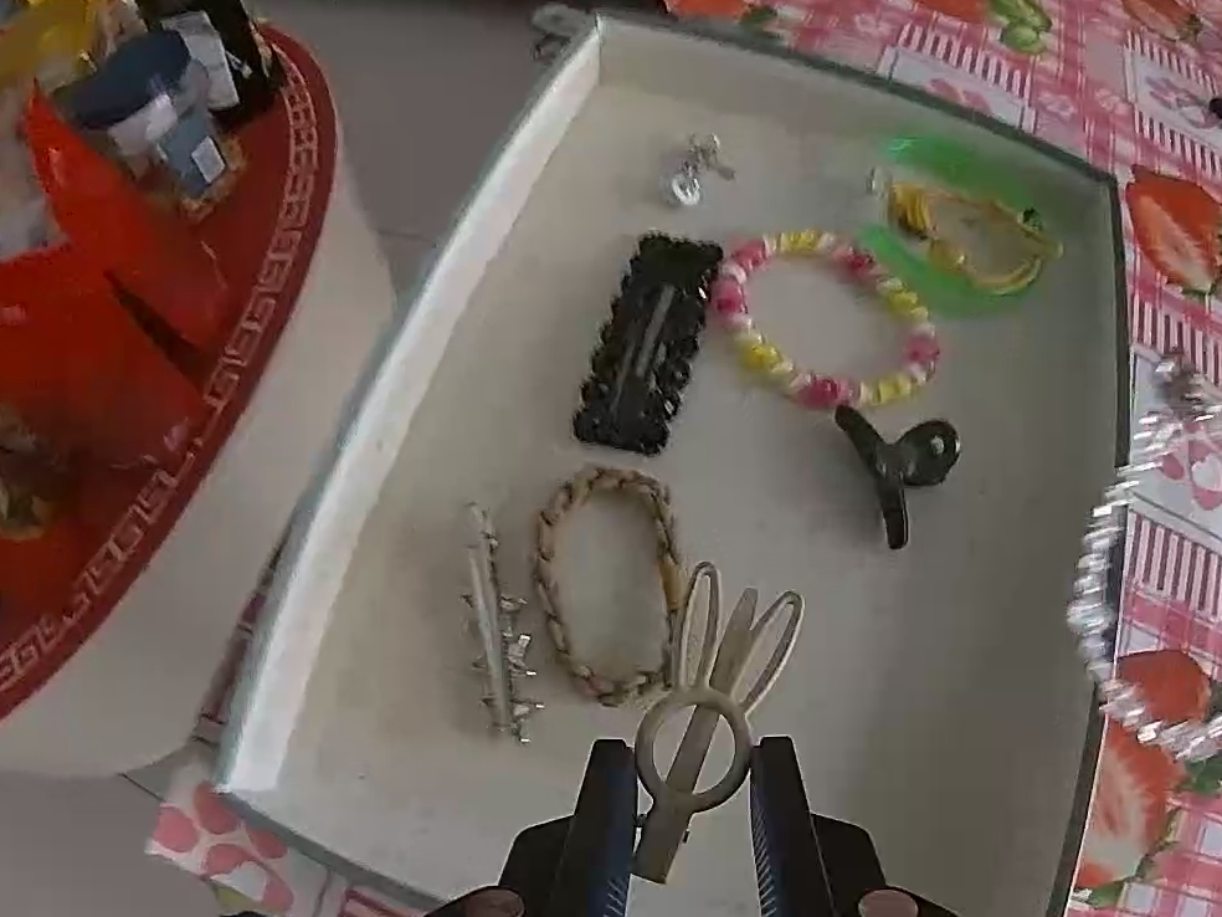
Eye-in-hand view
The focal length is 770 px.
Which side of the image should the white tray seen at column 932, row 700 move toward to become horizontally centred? Left
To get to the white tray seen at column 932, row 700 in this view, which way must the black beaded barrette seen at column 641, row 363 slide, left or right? Right
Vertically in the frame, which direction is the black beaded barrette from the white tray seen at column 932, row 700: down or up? Up
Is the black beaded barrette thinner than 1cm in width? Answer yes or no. No
